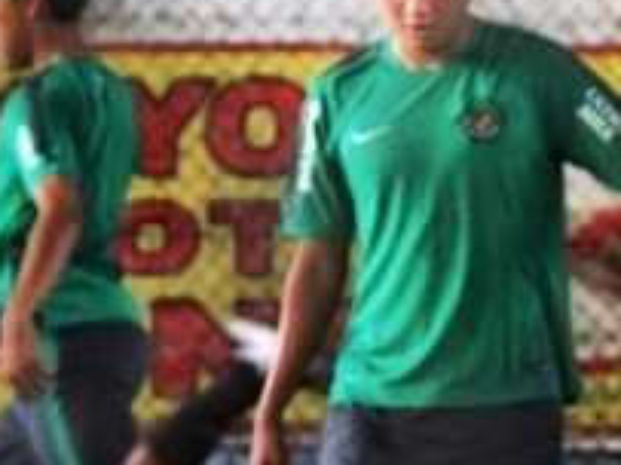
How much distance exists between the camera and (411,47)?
44.2ft

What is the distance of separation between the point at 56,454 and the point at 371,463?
5.15 meters

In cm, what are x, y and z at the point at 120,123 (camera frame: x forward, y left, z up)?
(1827, 47, 27)

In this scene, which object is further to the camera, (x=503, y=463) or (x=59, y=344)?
(x=59, y=344)

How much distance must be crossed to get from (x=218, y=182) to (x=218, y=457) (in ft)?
3.40

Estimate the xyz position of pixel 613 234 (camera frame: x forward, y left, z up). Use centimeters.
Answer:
(2514, -103, -1)

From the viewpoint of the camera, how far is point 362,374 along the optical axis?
44.2ft

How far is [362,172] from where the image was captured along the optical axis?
13410 mm

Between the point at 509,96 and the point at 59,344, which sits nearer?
the point at 509,96

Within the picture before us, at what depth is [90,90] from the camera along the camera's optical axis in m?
18.1

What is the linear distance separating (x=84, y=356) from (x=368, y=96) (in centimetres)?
509

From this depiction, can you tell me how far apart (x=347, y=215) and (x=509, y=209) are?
0.44m

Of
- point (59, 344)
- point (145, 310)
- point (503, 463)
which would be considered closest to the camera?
point (503, 463)

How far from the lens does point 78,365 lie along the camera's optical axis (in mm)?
18479

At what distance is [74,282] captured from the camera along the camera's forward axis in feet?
60.6

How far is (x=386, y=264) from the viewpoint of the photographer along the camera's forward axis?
1340 cm

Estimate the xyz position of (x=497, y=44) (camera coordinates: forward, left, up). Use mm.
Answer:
(13534, -340, 343)

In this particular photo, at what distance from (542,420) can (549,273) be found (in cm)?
27

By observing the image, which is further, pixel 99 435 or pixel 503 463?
pixel 99 435

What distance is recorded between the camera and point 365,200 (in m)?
13.4

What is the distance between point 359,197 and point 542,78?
397 millimetres

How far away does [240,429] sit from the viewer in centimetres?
2544

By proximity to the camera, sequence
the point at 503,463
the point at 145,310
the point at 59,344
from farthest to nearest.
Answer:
the point at 145,310
the point at 59,344
the point at 503,463
